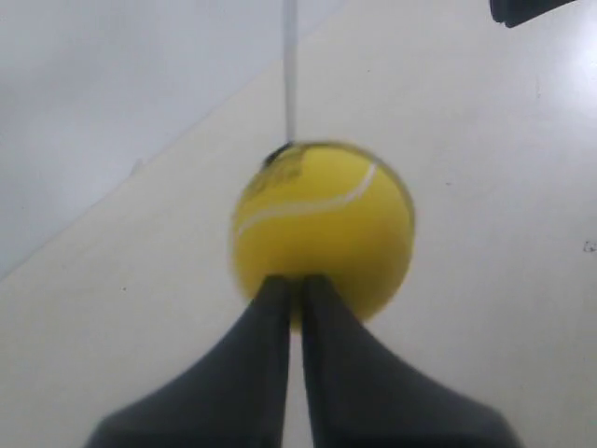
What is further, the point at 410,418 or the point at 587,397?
the point at 587,397

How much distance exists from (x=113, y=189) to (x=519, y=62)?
0.521 metres

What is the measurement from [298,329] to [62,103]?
1.488 ft

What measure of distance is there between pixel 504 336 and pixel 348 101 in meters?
0.368

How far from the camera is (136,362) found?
36.2cm

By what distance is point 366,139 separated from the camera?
20.52 inches

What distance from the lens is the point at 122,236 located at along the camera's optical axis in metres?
0.486

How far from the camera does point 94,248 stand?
1.582 ft

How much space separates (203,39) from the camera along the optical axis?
600 millimetres

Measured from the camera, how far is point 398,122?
1.742 ft

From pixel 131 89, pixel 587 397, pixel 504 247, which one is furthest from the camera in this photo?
pixel 131 89

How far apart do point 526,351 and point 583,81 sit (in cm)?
35.5

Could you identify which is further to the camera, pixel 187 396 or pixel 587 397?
pixel 587 397

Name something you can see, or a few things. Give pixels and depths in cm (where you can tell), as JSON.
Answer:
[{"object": "yellow tennis ball", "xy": [322, 228], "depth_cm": 13.7}, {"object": "small black label", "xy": [280, 167]}, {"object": "string", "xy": [290, 75]}]

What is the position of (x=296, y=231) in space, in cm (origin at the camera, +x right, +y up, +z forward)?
(0.0, -0.9, 13.8)

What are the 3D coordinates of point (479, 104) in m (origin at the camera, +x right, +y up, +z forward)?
(0.207, 0.112, 0.523)

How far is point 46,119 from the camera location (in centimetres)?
46.6

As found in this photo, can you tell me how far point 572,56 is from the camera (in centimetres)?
55.7
